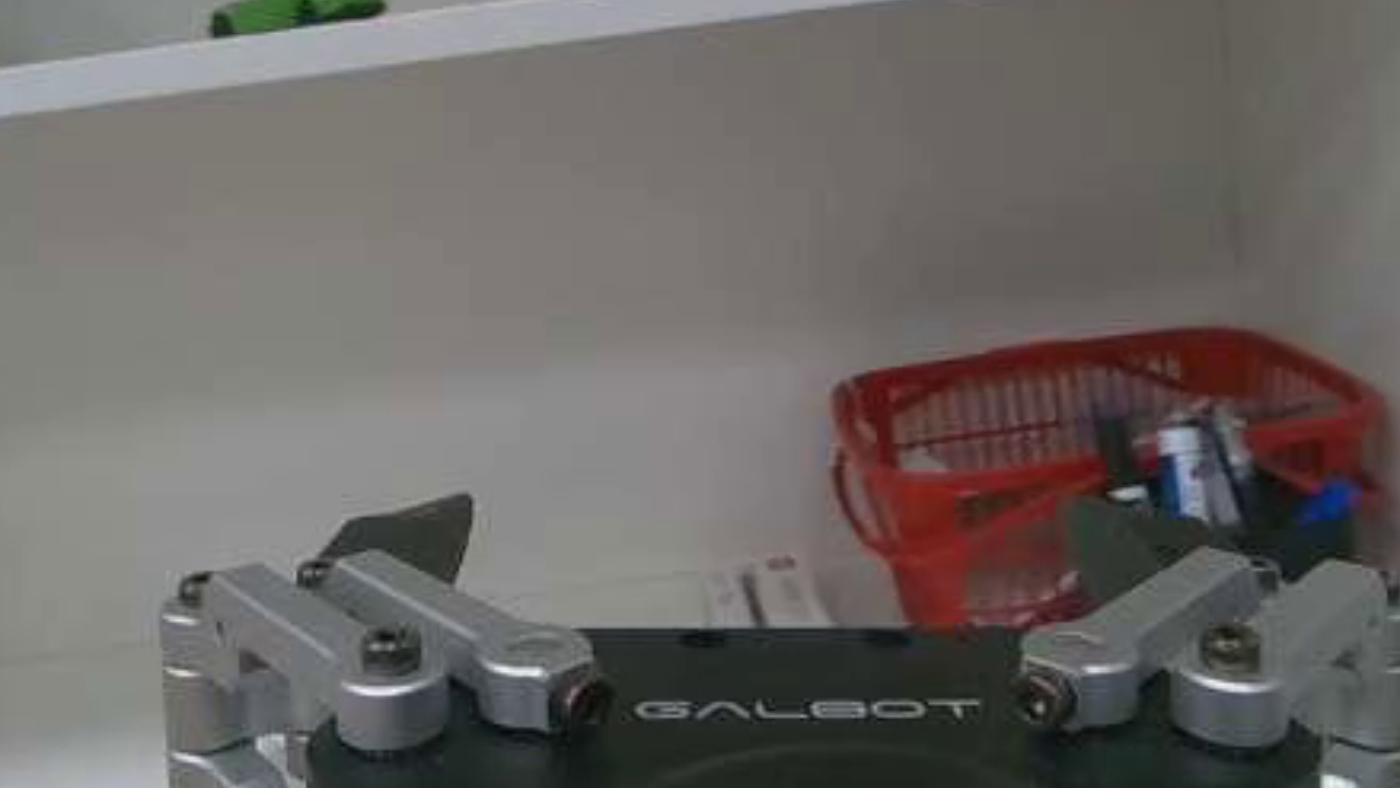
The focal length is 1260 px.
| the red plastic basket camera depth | 58.5 cm |
